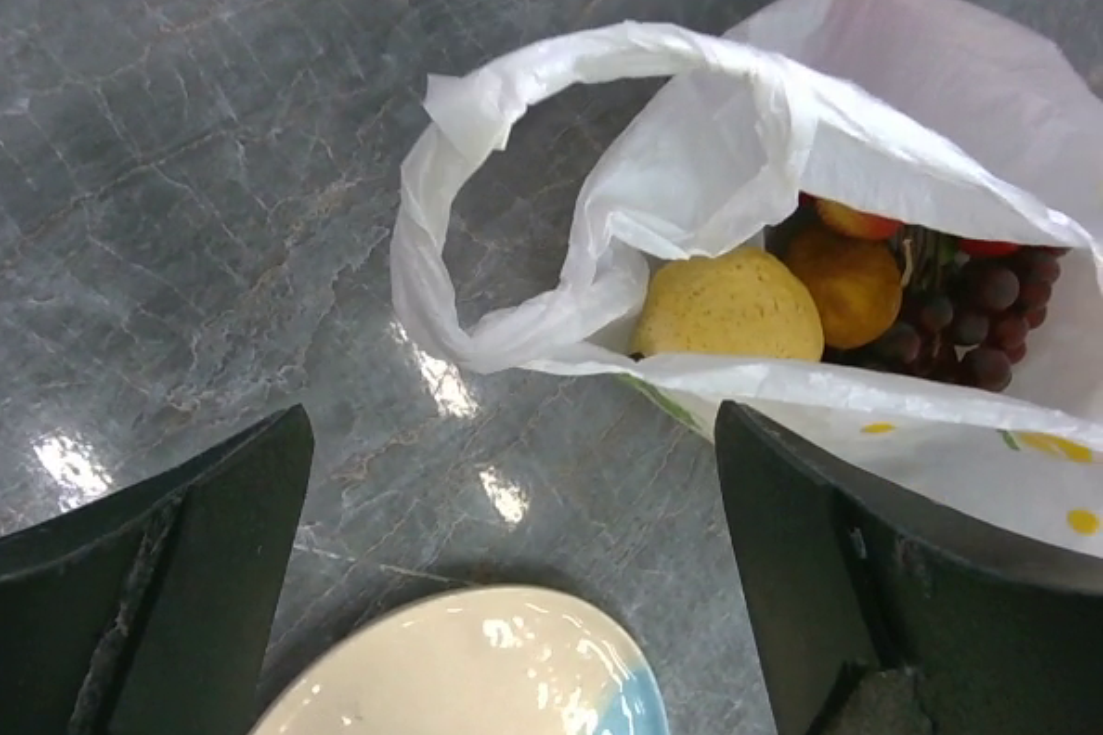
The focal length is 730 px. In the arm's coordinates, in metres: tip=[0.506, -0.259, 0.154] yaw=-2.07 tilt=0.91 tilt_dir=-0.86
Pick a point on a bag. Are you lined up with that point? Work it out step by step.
Bag: at (1014, 166)
Going straight down, the gripper lands at: (364, 363)
Offset right in the picture ≈ 0.229 m
Offset up in the picture ≈ 0.075 m
Picture right, in the arm's axes = (cos(yaw), sin(yaw)) = (cos(-2.07), sin(-2.07)) = (-0.479, -0.878)
Picture up, in the arm's axes = (-sin(yaw), cos(yaw)) = (0.878, -0.479)
Move = offset right × picture right + offset up × picture up = 0.229 × (-0.479, -0.878) + 0.075 × (0.878, -0.479) = (-0.044, -0.237) m
Goal = tip + move = (0.506, -0.259) + (-0.044, -0.237) = (0.462, -0.496) m
Distance to move = √((-0.044)² + (-0.237)²) = 0.241 m
Lined up (within 0.02 m)? 0.241 ≥ 0.02, so no
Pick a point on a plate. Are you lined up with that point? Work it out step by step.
Plate: at (506, 680)
Going straight down, the gripper lands at: (364, 363)
Offset right in the picture ≈ 0.058 m
Offset up in the picture ≈ -0.137 m
Picture right, in the arm's axes = (cos(yaw), sin(yaw)) = (cos(-2.07), sin(-2.07)) = (-0.479, -0.878)
Picture up, in the arm's axes = (-sin(yaw), cos(yaw)) = (0.878, -0.479)
Move = offset right × picture right + offset up × picture up = 0.058 × (-0.479, -0.878) + (-0.137) × (0.878, -0.479) = (-0.148, 0.015) m
Goal = tip + move = (0.506, -0.259) + (-0.148, 0.015) = (0.358, -0.244) m
Distance to move = √((-0.148)² + 0.015²) = 0.149 m
Lined up (within 0.02 m)? 0.149 ≥ 0.02, so no
